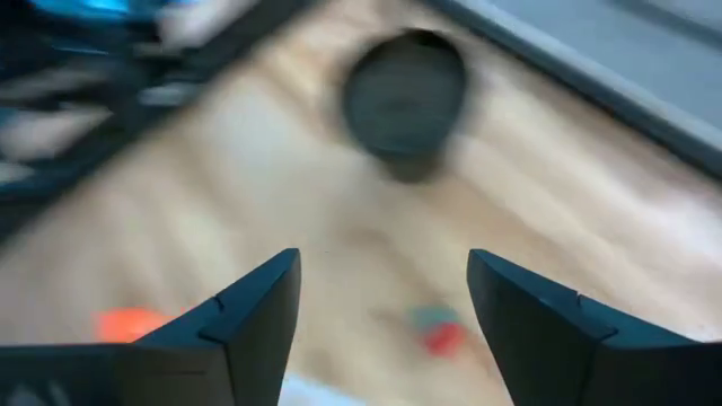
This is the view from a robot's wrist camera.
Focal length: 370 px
How far away does the spot at <493, 61> sit from the point where this was shot? In centimeters, please. -> 41.9
Report the depth value at the spot at <208, 21>. In centimeters, please. -> 57.9
So how far away from us is the spot at <510, 140> in this picture? In centimeters, please. -> 37.4
